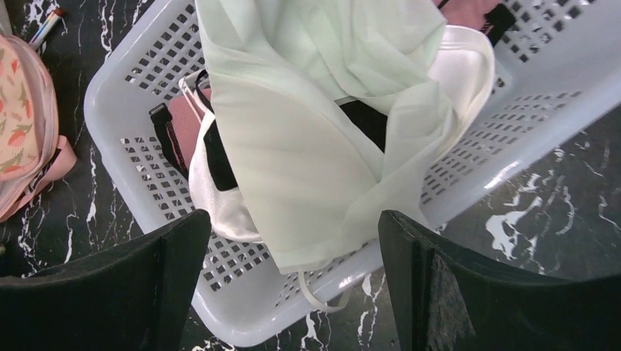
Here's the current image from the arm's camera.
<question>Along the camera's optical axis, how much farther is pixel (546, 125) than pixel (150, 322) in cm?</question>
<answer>8.6 centimetres</answer>
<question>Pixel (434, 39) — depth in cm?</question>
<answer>20.2 centimetres</answer>
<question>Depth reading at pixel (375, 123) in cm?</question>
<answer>22.6 centimetres</answer>
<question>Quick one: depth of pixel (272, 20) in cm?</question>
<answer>18.9 centimetres</answer>
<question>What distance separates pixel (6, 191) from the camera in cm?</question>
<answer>43.8 centimetres</answer>
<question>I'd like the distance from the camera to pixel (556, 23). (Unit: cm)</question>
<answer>20.7 centimetres</answer>
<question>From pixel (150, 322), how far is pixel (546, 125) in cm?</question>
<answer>21.0 centimetres</answer>
